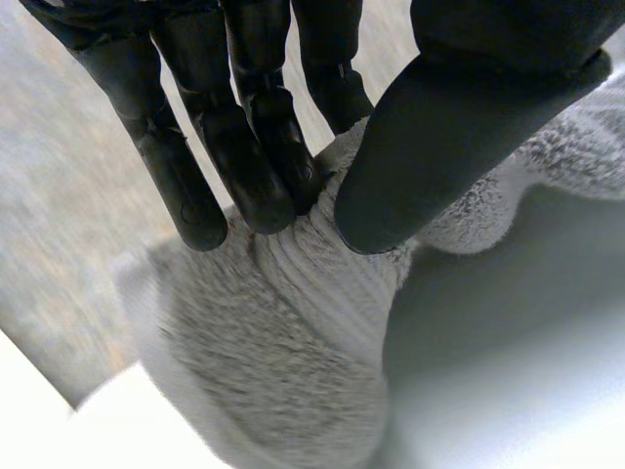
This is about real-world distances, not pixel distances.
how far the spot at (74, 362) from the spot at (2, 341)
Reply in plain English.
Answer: The real-world distance between the spot at (74, 362) and the spot at (2, 341) is approximately 3.8 inches.
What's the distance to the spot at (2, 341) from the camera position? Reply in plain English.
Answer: The depth of the spot at (2, 341) is 20.4 inches.
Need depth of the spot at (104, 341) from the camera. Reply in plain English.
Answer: Seen from the camera, the spot at (104, 341) lies at a depth of 22.9 inches.
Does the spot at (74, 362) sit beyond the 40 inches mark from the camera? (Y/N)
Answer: N
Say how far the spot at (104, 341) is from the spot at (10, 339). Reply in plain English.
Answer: distance from the spot at (104, 341) to the spot at (10, 339) is roughly 4.7 inches
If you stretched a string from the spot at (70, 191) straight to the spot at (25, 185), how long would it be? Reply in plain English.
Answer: A string stretched from the spot at (70, 191) to the spot at (25, 185) would measure 2.1 inches.
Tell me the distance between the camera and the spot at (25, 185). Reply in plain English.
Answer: The range from the camera to the spot at (25, 185) is 20.4 inches.
